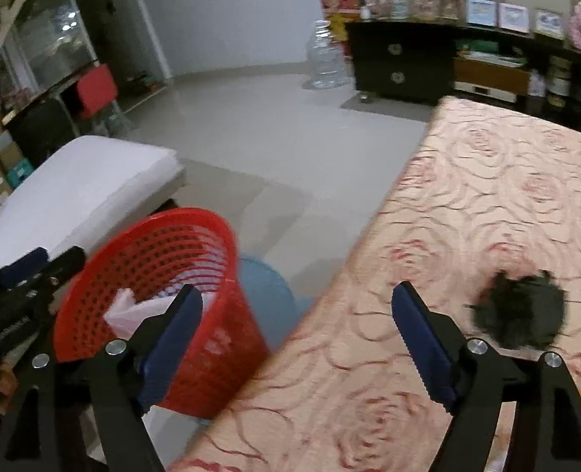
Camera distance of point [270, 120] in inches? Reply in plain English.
The depth is 58.6 inches.
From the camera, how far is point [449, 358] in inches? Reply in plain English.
Looks like 2.7 inches.
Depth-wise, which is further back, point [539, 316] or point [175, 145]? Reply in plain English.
Point [175, 145] is the more distant one.
